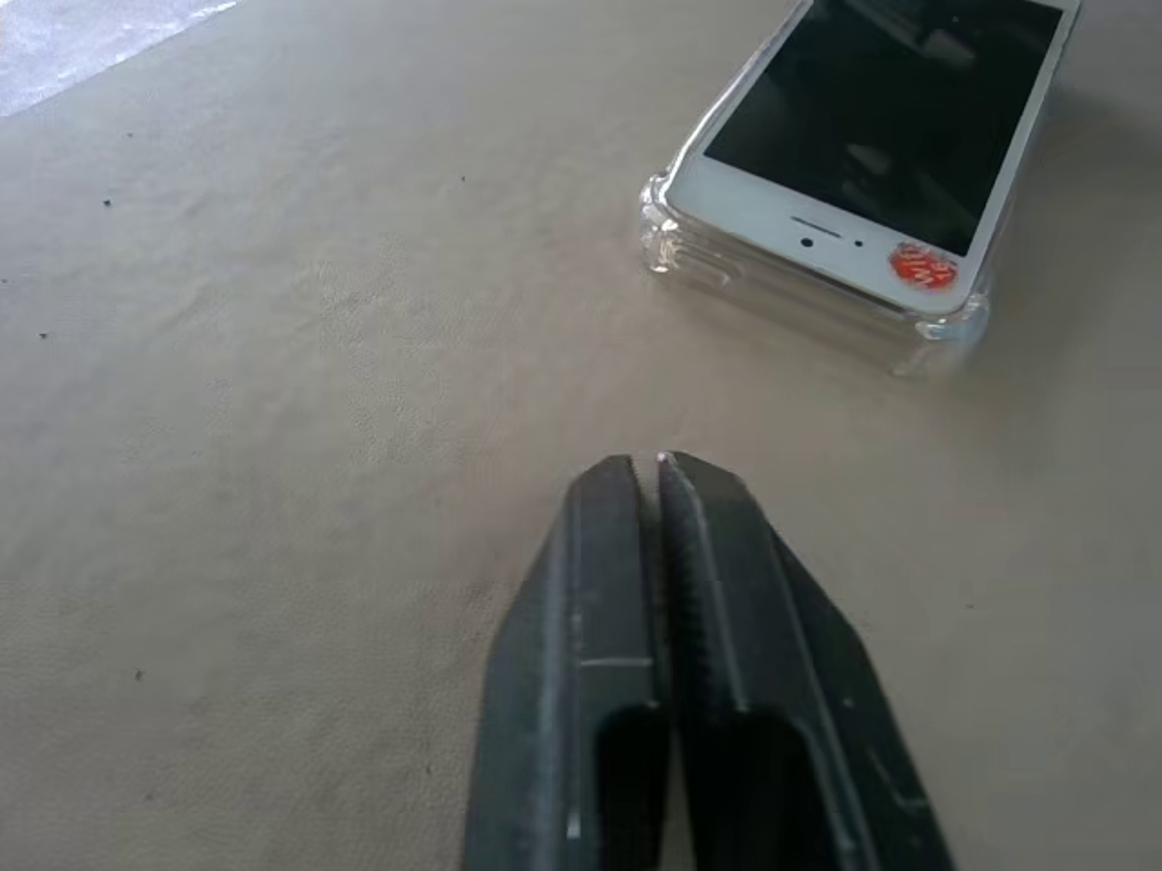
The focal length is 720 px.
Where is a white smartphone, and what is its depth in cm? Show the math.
Location: (861, 153)
Opposite edges: (753, 63), (1017, 165)
Apparent size = √((1017 − 753)² + (165 − 63)²) = 283 px
Physical size ≈ 5.4 cm
Depth = focal length × physical size / apparent size = 720 × 5.4 / 283 = 13.7 cm
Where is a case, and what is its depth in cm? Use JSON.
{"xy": [910, 343], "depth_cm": 11.9}
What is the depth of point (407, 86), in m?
0.165
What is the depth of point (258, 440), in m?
0.109
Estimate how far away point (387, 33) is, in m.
0.176
